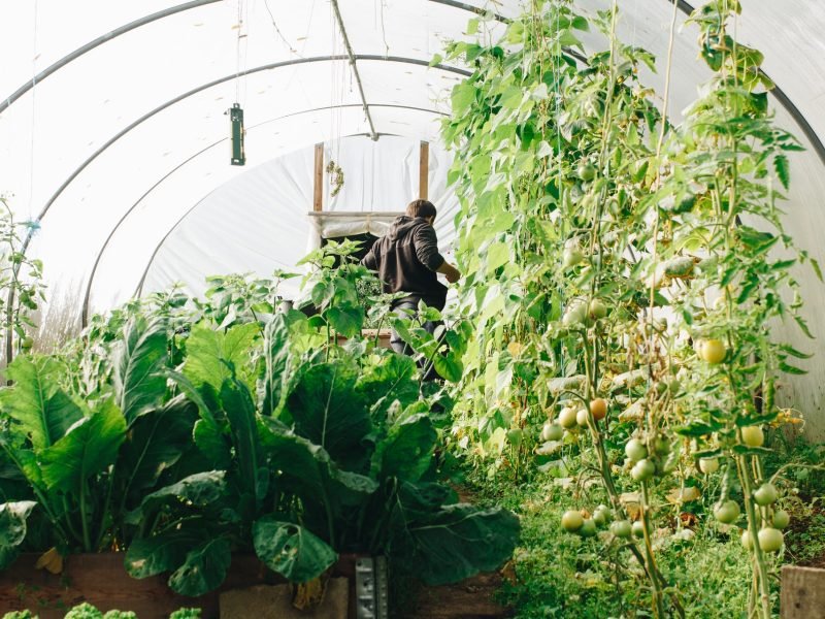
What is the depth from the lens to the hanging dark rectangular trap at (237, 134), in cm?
452.7
